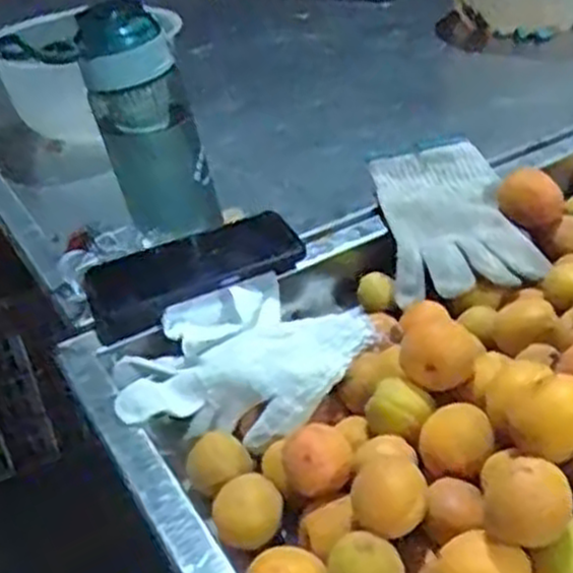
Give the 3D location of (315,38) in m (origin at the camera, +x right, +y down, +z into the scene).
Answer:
(0.044, -0.378, 1.203)

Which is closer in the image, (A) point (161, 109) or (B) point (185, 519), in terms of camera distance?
(B) point (185, 519)

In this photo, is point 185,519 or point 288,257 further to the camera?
point 288,257

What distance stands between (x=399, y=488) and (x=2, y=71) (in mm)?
872

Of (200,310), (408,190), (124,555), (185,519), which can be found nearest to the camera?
(185,519)

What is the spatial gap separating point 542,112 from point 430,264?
482 mm

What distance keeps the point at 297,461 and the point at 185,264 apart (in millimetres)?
237

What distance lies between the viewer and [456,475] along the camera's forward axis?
1.523ft

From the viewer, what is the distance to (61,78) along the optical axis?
107.8cm

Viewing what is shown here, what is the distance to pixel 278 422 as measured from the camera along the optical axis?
53.6cm

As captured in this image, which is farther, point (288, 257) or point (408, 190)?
point (408, 190)

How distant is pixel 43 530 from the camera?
1.194 metres

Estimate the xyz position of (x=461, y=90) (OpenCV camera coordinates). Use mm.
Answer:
(260, -291, 1176)

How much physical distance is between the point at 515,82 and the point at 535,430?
887 mm

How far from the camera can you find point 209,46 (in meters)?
1.189

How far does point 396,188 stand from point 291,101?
0.390 meters

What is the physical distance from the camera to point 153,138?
0.659 metres

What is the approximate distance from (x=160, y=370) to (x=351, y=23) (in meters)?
0.817

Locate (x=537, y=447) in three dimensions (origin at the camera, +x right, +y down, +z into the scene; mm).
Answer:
(131, 84, 419)

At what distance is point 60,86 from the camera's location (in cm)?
110.3

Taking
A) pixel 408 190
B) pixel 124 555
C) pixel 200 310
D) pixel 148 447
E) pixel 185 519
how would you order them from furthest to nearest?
pixel 124 555 → pixel 408 190 → pixel 200 310 → pixel 148 447 → pixel 185 519

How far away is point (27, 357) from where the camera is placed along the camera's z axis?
3.469ft

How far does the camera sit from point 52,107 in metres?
1.160
